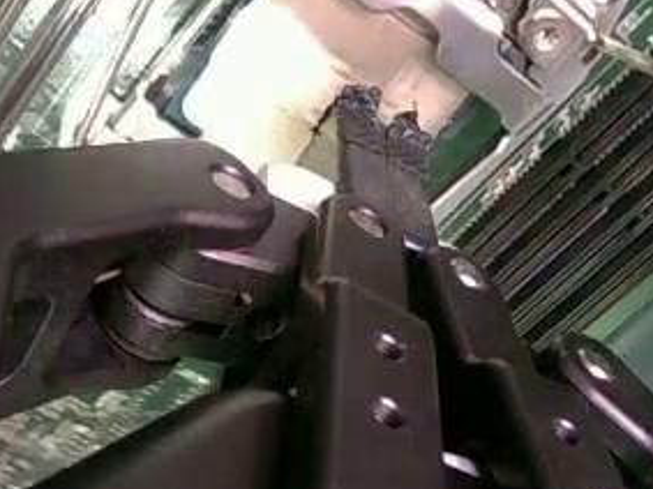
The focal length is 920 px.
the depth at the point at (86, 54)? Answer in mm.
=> 168 millimeters
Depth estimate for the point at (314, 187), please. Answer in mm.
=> 137 millimeters
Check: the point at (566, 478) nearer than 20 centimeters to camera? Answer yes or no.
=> yes
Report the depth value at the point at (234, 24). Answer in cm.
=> 16.1 centimeters
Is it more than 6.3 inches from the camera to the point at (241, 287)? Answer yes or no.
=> no
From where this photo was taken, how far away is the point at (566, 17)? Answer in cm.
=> 16.7 centimeters
